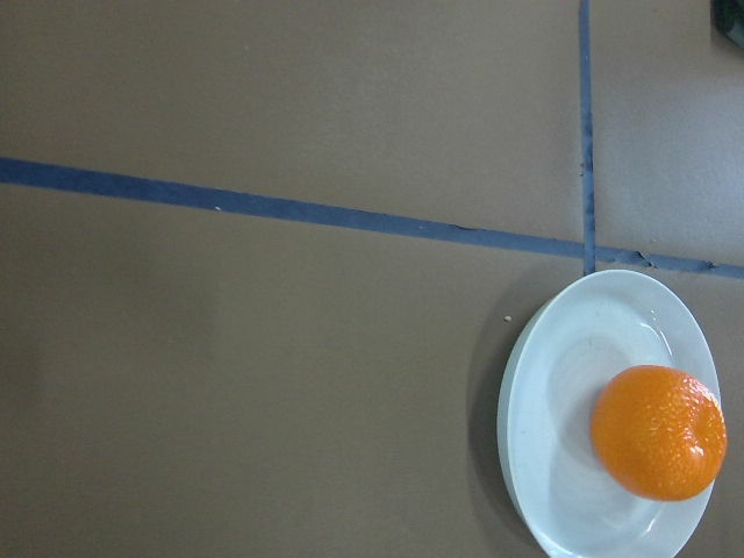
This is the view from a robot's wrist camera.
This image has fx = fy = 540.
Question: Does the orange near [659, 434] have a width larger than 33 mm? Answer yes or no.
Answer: yes

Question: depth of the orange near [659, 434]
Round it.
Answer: 0.31 m

